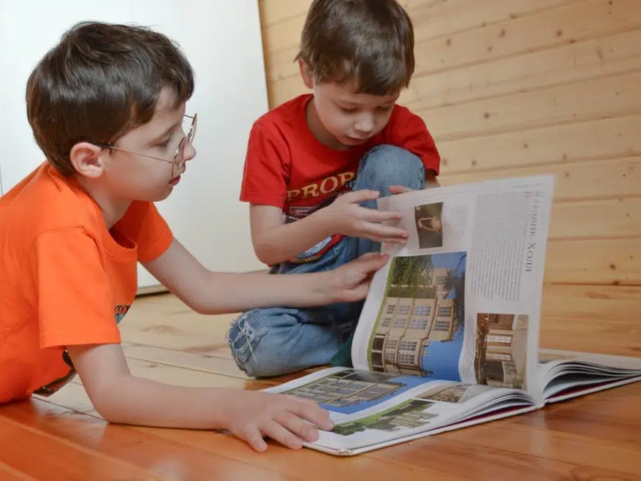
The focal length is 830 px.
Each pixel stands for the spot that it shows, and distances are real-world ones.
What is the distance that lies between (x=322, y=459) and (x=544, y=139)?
1.56 m

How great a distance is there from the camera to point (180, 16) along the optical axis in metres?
2.86

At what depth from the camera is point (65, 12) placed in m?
2.65

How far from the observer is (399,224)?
1209mm

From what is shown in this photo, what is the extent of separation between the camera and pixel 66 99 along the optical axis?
1067mm

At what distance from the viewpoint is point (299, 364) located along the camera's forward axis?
53.9 inches

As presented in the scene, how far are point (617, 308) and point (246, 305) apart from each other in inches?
33.1

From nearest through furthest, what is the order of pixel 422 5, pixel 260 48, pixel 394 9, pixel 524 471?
pixel 524 471, pixel 394 9, pixel 422 5, pixel 260 48

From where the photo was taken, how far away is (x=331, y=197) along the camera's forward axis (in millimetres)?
1450

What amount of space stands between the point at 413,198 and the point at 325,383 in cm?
29

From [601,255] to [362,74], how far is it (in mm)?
1139

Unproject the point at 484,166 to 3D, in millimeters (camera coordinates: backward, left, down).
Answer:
(-2356, -464, -210)

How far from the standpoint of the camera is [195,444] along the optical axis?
96 centimetres

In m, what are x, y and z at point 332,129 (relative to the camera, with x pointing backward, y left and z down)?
(-1.35, -0.02, -0.18)

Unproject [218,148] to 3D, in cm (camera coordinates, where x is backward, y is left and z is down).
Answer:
(-295, 36, -33)

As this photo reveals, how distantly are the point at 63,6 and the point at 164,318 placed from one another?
43.3 inches

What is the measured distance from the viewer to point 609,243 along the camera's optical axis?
212 cm

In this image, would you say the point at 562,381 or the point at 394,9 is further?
the point at 394,9

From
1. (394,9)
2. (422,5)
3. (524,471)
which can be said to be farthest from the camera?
(422,5)

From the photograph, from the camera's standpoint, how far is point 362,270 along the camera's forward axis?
1271 millimetres

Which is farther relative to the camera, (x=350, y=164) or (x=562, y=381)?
(x=350, y=164)

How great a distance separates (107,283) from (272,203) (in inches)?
15.8

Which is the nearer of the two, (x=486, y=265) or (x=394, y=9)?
(x=486, y=265)
